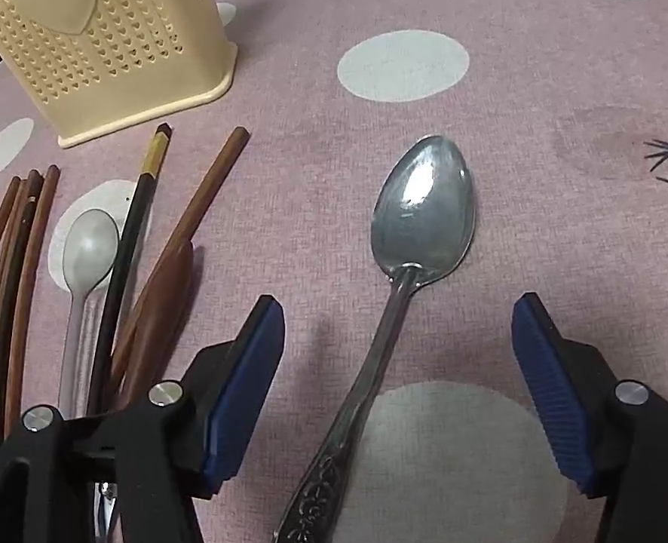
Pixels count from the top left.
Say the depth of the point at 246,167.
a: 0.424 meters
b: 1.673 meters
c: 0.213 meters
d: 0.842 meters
c
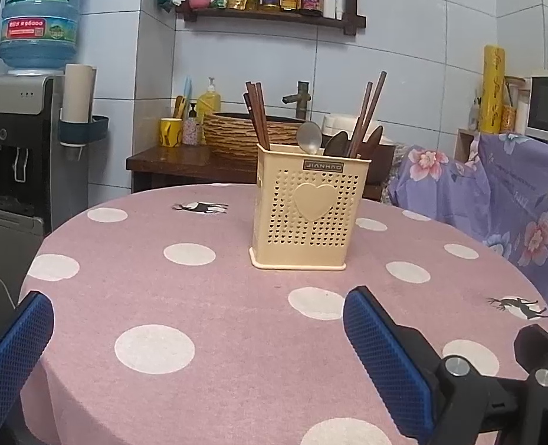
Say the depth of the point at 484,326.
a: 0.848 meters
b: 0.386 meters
b
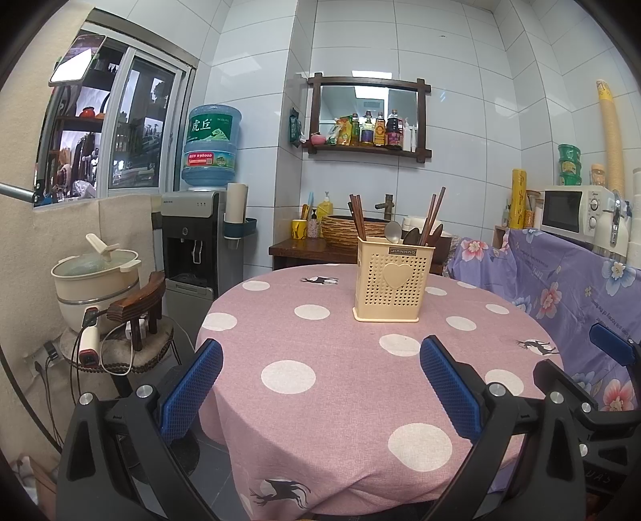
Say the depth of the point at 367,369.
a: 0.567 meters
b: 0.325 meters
b
